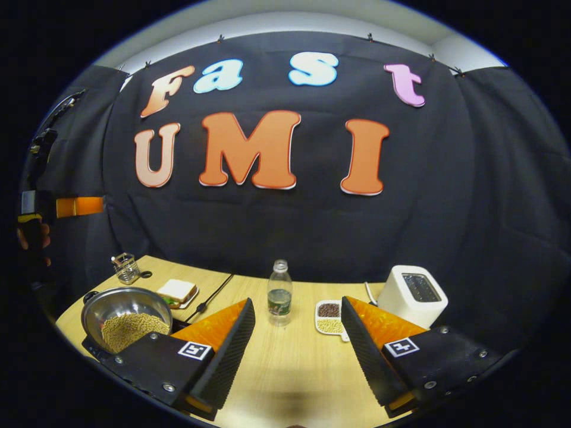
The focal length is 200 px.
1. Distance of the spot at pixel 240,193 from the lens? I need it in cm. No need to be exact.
64 cm
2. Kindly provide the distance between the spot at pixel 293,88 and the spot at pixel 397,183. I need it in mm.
457 mm
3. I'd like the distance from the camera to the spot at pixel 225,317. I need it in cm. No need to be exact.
10 cm
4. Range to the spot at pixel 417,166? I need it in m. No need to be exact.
0.49 m
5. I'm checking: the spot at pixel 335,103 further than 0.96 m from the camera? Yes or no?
No
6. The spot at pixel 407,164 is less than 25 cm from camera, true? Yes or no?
No
